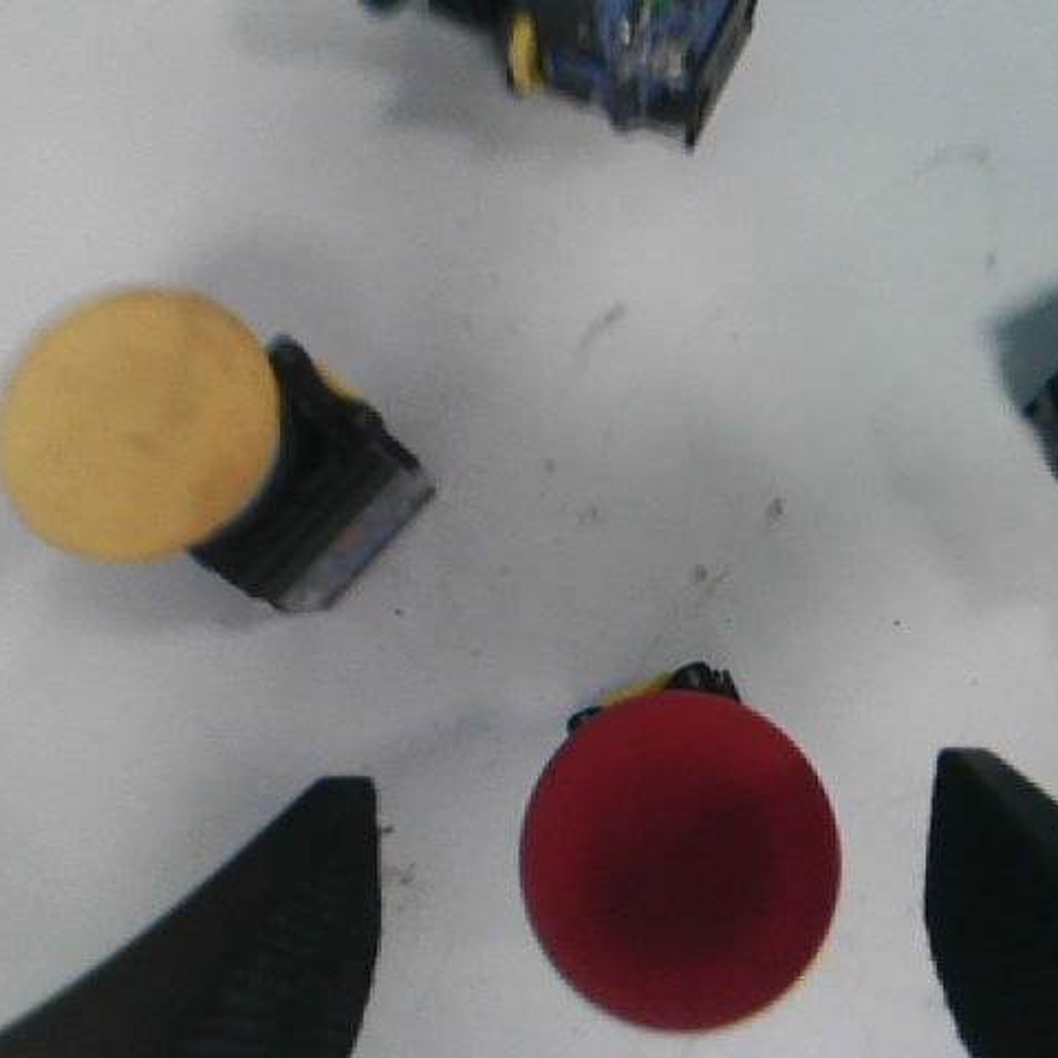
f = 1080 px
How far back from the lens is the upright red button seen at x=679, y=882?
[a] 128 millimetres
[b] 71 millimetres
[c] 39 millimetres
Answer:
[a] 128 millimetres
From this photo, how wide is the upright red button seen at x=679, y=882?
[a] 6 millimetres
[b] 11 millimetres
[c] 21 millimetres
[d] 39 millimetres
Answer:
[d] 39 millimetres
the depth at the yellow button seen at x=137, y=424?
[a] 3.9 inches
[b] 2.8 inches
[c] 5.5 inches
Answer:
[c] 5.5 inches
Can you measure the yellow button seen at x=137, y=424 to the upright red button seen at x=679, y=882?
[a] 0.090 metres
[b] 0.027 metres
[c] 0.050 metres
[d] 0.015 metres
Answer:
[a] 0.090 metres
